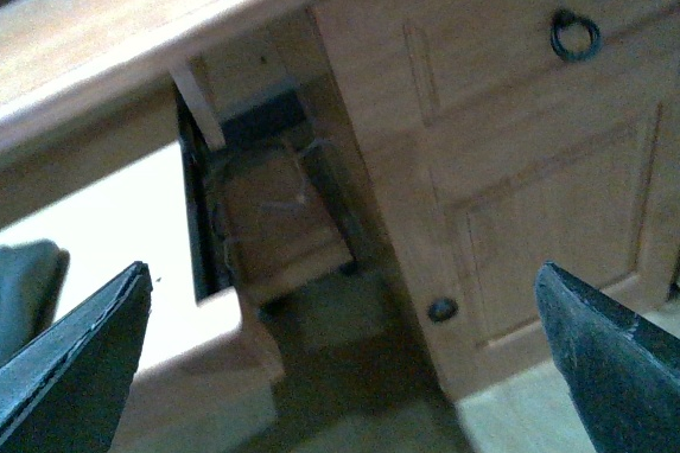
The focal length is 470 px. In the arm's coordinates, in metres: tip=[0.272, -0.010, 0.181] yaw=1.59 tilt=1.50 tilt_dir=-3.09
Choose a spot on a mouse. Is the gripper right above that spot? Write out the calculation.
Mouse: at (0, 306)
Spot straight below the gripper: (356, 317)
Gap right in the picture: about -0.191 m
Gap up in the picture: about 0.087 m
Picture right, in the arm's axes = (cos(yaw), sin(yaw)) = (cos(1.59), sin(1.59)) = (-0.019, 1.000)
Picture up, in the arm's axes = (-sin(yaw), cos(yaw)) = (-1.000, -0.019)
Move = gap right * picture right + gap up * picture up = -0.191 * (-0.019, 1.000) + 0.087 * (-1.000, -0.019) = (-0.083, -0.193) m
New position = tip + move = (0.272, -0.010) + (-0.083, -0.193) = (0.189, -0.203) m
Distance to move = sqrt((-0.083)^2 + (-0.193)^2) = 0.210 m
Lined up (within 0.02 m)? 0.210 >= 0.02, so no
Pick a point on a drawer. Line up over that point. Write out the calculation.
Drawer: at (449, 26)
Spot straight below the gripper: (356, 317)
Gap right in the picture: about 0.084 m
Gap up in the picture: about 0.298 m
Picture right, in the arm's axes = (cos(yaw), sin(yaw)) = (cos(1.59), sin(1.59)) = (-0.019, 1.000)
Picture up, in the arm's axes = (-sin(yaw), cos(yaw)) = (-1.000, -0.019)
Move = gap right * picture right + gap up * picture up = 0.084 * (-0.019, 1.000) + 0.298 * (-1.000, -0.019) = (-0.300, 0.078) m
New position = tip + move = (0.272, -0.010) + (-0.300, 0.078) = (-0.028, 0.068) m
Distance to move = sqrt((-0.300)^2 + 0.078^2) = 0.310 m
Lined up to begin with (within 0.02 m)? 0.310 >= 0.02, so no
